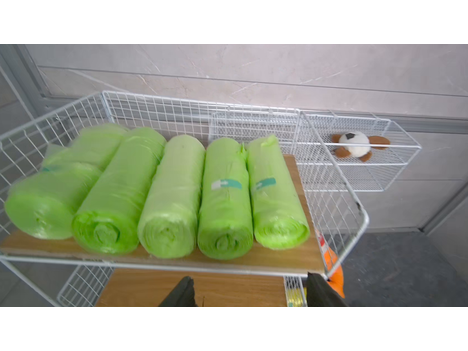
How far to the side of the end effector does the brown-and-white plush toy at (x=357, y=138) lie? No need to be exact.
The left/right displacement of the brown-and-white plush toy at (x=357, y=138) relative to the tool tip is 23 cm to the right.
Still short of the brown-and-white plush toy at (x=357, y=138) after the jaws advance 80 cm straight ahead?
No
